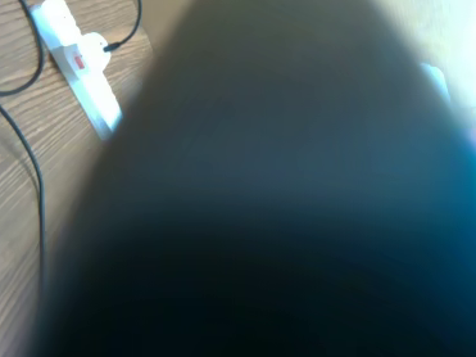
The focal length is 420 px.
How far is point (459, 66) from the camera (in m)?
0.86
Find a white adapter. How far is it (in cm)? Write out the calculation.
Pixel: (81, 57)
Edges: (64, 75), (105, 51)
Size in the image = sqrt((105 - 64)**2 + (75 - 51)**2) = 48 px
Physical size ~ 6.4 cm
Depth = focal length * physical size / size in the image = 420 * 6.4 / 48 = 56.0 cm
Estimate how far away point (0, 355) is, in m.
0.37
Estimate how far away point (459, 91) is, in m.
0.88
